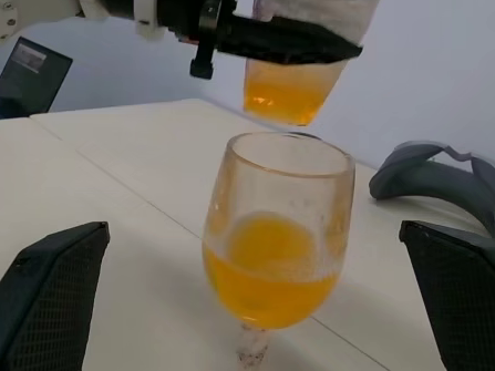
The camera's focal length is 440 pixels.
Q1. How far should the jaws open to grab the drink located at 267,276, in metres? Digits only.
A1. 0.053

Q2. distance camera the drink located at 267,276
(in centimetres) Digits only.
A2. 19.1

